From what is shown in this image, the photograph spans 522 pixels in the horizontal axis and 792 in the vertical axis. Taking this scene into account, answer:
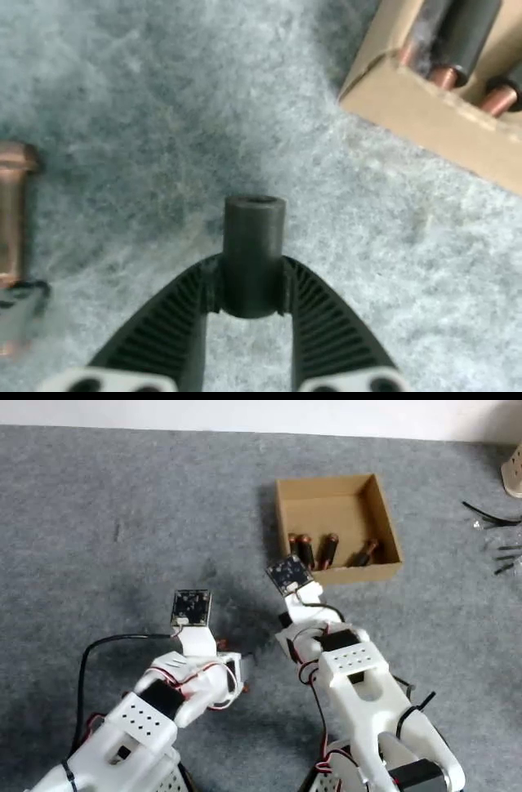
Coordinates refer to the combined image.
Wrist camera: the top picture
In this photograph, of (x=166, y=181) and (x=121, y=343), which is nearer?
(x=121, y=343)

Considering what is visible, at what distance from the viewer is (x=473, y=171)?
0.148 m

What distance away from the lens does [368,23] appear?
14.9cm

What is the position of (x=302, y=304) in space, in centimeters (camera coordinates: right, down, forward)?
(0.8, 2.9, 9.7)

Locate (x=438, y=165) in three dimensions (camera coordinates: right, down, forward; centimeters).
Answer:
(6.8, -1.3, 14.9)

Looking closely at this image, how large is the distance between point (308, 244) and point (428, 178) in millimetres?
55

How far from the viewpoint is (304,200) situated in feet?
0.468

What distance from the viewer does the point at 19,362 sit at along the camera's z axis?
131 mm

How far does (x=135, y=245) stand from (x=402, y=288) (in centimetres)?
10.3

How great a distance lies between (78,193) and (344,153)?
0.101 m

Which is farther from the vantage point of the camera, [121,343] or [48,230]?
[48,230]

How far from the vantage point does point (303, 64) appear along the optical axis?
14.5cm

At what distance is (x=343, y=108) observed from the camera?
0.146 metres

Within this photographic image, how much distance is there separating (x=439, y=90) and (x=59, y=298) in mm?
143

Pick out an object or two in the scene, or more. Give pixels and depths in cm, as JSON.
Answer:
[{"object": "loose bolt", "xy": [12, 212], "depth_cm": 12.5}, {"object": "cardboard box", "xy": [423, 115], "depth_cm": 11.8}]

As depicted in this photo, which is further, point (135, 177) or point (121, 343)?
point (135, 177)

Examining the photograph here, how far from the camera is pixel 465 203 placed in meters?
0.149

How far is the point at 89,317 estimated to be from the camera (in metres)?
0.133
